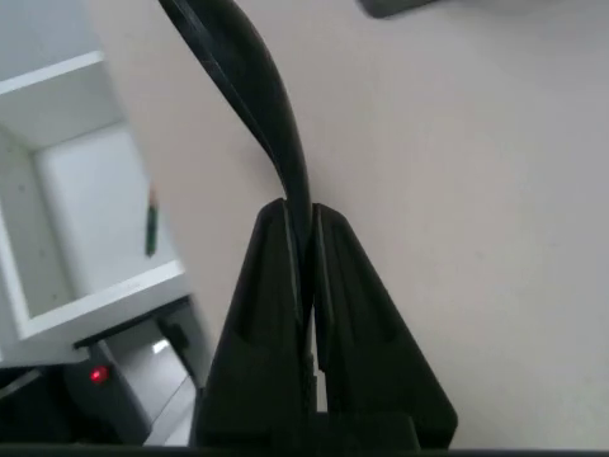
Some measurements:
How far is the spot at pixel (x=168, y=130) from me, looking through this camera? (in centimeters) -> 20.8 centimeters
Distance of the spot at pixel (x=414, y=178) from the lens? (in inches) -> 8.9 inches
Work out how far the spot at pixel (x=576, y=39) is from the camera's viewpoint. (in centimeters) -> 28.2 centimeters
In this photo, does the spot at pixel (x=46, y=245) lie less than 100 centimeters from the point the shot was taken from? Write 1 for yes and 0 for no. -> 1
